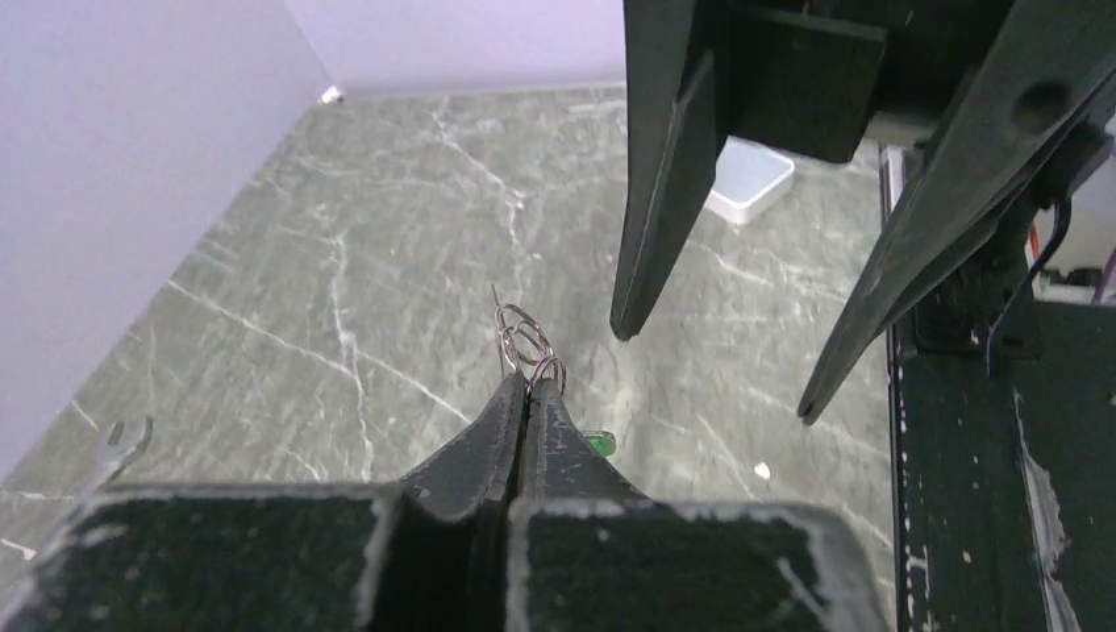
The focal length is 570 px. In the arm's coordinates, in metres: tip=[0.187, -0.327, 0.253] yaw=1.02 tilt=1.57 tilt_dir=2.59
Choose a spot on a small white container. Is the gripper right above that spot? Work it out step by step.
Small white container: pixel (752, 179)
Going straight down, the gripper lands at: (645, 600)
Error right in the image ≈ 0.120 m
Error up in the image ≈ 0.314 m
Image right, in the arm's axes = (cos(yaw), sin(yaw)) = (cos(1.02), sin(1.02)) = (0.523, 0.852)
Image up, in the arm's axes = (-sin(yaw), cos(yaw)) = (-0.852, 0.523)
Move = error right × image right + error up × image up = 0.120 × (0.523, 0.852) + 0.314 × (-0.852, 0.523) = (-0.205, 0.266) m
Target = tip + move = (0.187, -0.327) + (-0.205, 0.266) = (-0.018, -0.061) m
Length of the move = √((-0.205)² + 0.266²) = 0.336 m
Lined up (within 0.02 m)? 0.336 ≥ 0.02, so no
